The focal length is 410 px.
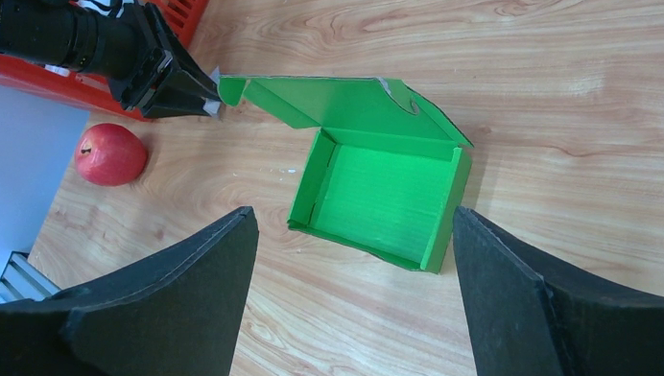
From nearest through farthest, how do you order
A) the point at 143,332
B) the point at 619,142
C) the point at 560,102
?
the point at 143,332
the point at 619,142
the point at 560,102

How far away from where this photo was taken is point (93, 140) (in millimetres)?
503

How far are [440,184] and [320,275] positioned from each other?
0.387ft

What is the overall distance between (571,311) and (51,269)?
720 millimetres

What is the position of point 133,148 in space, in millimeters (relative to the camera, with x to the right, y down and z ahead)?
(-247, -50, 524)

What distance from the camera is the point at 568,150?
24.0cm

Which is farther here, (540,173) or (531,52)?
(531,52)

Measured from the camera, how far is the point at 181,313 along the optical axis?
9.0cm

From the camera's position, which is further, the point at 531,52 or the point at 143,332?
the point at 531,52

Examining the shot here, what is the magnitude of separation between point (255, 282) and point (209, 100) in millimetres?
215

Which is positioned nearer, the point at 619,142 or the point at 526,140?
the point at 619,142

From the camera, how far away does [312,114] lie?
0.30m

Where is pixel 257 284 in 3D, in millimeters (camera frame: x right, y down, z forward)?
(-64, 83, 364)

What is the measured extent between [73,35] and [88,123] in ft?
1.38

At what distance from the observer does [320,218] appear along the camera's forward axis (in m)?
0.34

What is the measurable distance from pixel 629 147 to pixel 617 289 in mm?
189

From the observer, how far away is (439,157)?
0.29 meters

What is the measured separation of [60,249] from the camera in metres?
0.62

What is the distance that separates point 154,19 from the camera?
1.376ft

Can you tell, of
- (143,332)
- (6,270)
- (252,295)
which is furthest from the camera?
(6,270)

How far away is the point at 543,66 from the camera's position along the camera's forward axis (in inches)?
10.35

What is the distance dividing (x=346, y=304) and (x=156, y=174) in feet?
1.09

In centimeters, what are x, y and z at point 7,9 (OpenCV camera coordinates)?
(-24.1, -13.3, 31.1)
